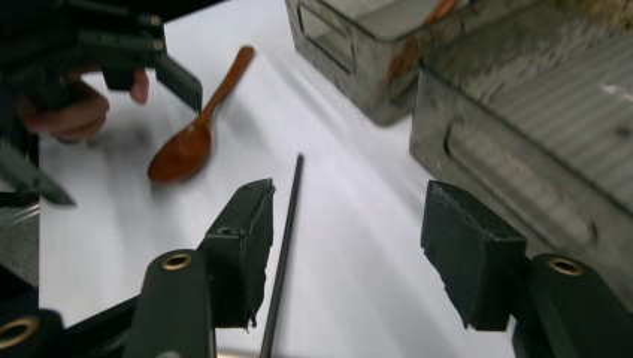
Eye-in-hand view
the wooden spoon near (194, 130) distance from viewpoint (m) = 0.268
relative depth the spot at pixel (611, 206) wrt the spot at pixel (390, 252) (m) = -0.077
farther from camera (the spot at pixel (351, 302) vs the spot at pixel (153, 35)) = spot at pixel (153, 35)
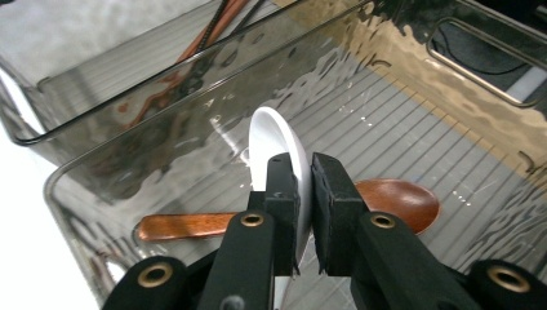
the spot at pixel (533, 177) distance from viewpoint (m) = 0.194
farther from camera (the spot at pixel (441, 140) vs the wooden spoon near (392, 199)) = spot at pixel (441, 140)
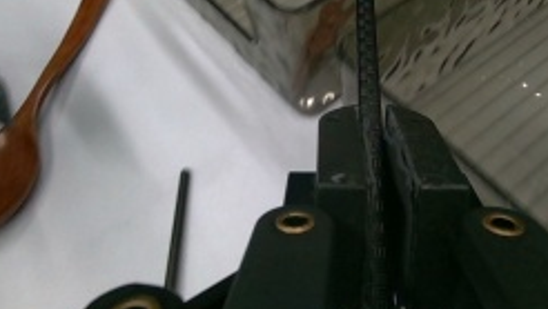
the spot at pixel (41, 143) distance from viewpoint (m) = 0.274
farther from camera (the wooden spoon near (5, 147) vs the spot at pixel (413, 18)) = wooden spoon near (5, 147)
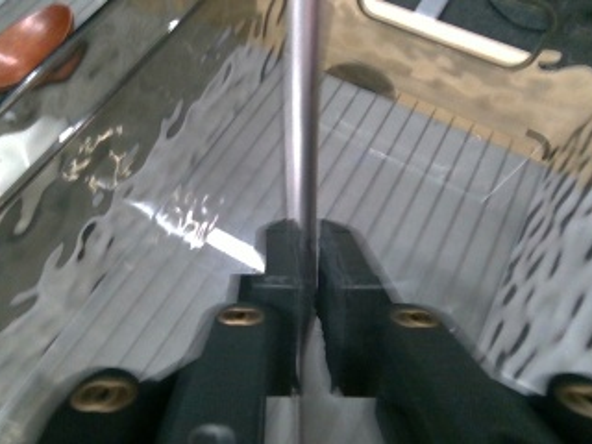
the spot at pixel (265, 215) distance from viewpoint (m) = 0.189
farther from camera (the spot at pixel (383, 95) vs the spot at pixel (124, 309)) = spot at pixel (383, 95)
